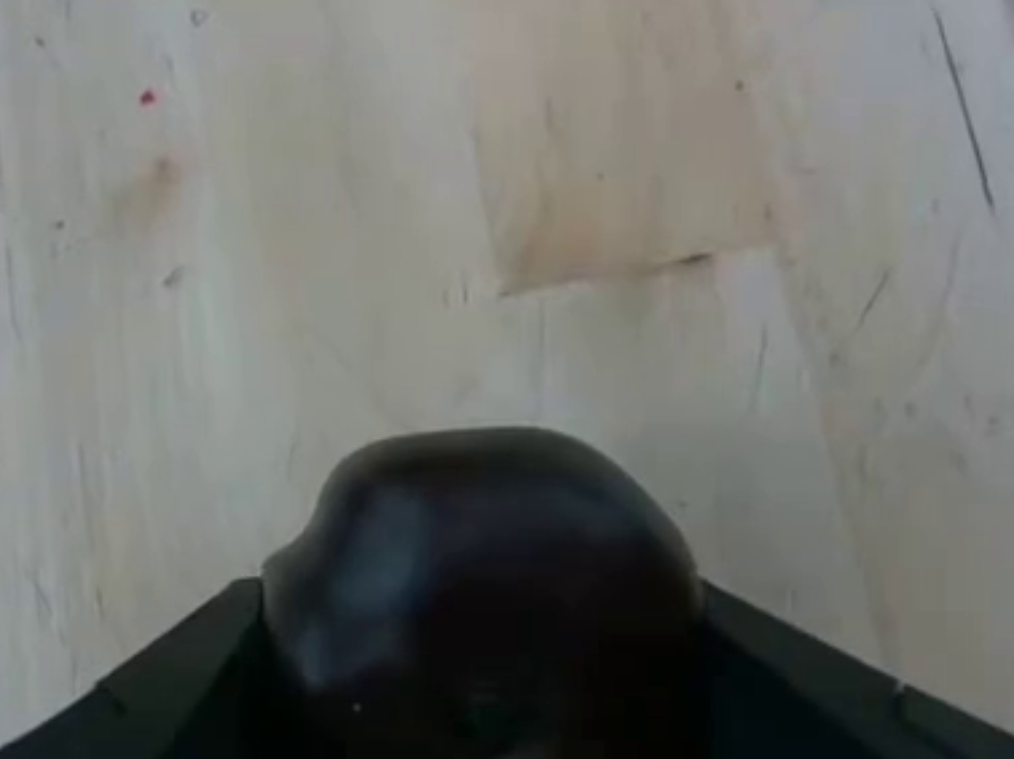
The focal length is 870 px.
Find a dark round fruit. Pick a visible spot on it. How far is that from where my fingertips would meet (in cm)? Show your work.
Where the fingertips would meet: at (477, 610), depth ~ 11.0 cm
Dark round fruit: at (481, 709), depth ~ 8.1 cm
Forward = object depth - fingertip depth = 8.1 - 11.0 = -2.9 cm
Right of the fingertips ~ -0.2 cm
Down from the fingertips ~ 0.4 cm
Total distance = sqrt(forward**2 + right**2 + down**2) = sqrt((-2.9)**2 + (-0.2)**2 + 0.4**2) = 2.9 cm
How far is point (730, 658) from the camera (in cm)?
8.6
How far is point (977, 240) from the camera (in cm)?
13.5
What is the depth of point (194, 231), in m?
0.146
